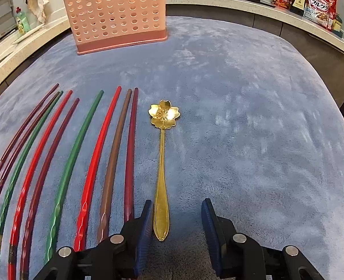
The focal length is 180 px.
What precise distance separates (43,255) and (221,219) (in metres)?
0.142

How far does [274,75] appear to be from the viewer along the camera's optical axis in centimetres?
22.7

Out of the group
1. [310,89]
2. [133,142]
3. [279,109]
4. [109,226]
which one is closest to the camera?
[109,226]

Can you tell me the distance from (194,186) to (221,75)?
0.158 meters

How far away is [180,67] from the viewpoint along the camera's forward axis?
231mm

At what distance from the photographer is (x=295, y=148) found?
0.146m

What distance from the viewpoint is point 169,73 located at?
8.73 inches

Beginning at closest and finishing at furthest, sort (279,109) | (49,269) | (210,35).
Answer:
1. (49,269)
2. (279,109)
3. (210,35)

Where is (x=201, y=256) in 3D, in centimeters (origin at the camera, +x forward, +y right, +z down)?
(9.7, 2.0, 7.6)

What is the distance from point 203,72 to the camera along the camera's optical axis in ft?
0.729

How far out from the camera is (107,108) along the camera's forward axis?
0.610ft

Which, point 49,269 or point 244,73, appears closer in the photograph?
point 49,269

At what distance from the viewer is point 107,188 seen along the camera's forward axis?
0.128 meters

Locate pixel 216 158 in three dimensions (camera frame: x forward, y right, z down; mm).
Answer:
(142, 36, 15)

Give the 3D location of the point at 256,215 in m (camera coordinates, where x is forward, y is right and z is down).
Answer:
(0.111, 0.063, 0.054)

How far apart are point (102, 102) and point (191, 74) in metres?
0.116

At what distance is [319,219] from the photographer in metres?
0.101

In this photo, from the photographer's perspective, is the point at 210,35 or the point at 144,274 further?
the point at 210,35

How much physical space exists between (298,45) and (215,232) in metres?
0.832

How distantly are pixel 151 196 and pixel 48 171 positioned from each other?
0.355 feet

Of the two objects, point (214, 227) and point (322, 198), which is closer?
point (214, 227)

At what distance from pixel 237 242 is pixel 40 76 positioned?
402 millimetres

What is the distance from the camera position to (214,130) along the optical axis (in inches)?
6.30
